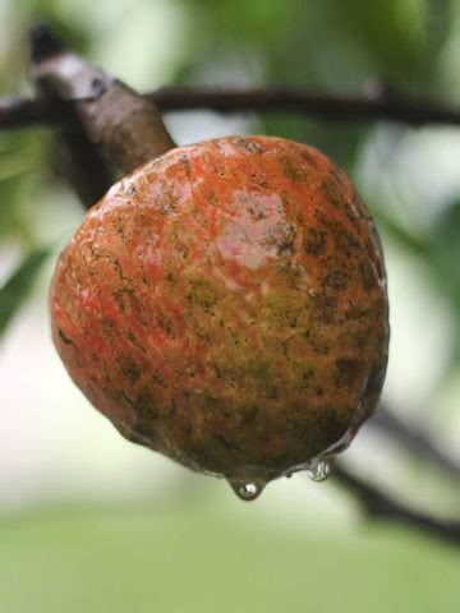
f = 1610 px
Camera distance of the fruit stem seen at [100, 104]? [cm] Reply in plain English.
Roughly 40.9 centimeters from the viewpoint.
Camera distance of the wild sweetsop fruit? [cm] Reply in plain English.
Roughly 34.3 centimeters from the viewpoint.
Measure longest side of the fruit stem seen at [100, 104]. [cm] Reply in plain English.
About 4.4 centimeters.
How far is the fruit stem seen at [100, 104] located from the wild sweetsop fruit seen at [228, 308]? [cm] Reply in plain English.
About 9.0 centimeters.
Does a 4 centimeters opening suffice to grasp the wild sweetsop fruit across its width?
Nope
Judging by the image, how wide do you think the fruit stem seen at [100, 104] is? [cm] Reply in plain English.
It measures about 1.5 centimeters.
